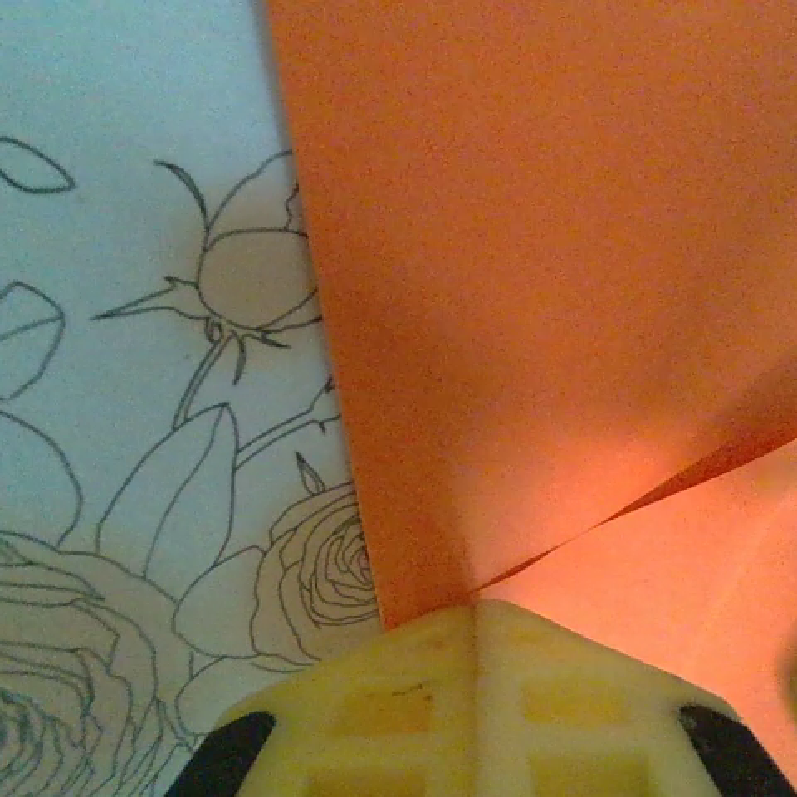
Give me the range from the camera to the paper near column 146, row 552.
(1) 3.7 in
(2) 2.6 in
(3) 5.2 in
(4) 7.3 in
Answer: (2) 2.6 in
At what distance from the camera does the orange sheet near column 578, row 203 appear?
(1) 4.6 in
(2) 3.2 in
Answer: (2) 3.2 in
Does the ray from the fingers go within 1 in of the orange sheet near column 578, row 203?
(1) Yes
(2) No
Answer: (2) No
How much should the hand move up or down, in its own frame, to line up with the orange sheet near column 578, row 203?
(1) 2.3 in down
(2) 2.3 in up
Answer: (2) 2.3 in up
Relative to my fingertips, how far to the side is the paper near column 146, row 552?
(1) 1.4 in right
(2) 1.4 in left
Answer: (2) 1.4 in left
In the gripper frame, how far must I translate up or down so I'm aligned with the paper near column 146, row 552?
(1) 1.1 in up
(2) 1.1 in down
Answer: (1) 1.1 in up
